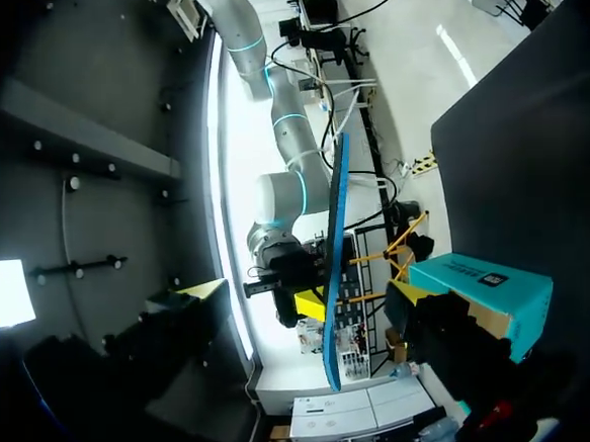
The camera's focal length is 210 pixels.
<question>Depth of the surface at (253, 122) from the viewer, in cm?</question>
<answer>About 309 cm</answer>
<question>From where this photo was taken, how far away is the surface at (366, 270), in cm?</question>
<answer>About 295 cm</answer>
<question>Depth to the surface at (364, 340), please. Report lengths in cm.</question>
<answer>About 261 cm</answer>
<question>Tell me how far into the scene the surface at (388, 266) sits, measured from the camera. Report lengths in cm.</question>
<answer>About 297 cm</answer>
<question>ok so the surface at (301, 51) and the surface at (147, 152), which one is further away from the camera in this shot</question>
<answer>The surface at (301, 51)</answer>
